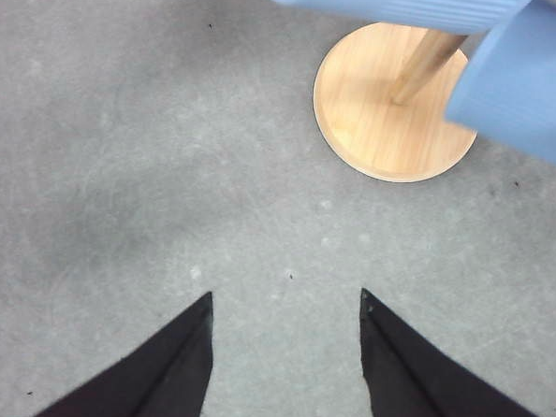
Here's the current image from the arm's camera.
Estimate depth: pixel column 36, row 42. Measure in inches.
Depth: 15.6 in.

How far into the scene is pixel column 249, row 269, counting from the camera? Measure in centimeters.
It's roughly 36.2 cm from the lens.

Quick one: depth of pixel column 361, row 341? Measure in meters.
0.117 m, roughly.

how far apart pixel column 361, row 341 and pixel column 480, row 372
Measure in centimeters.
They're about 29.1 cm apart.

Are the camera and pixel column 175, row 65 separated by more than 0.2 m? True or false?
True.

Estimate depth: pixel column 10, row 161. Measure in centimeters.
It's 37.4 cm away.

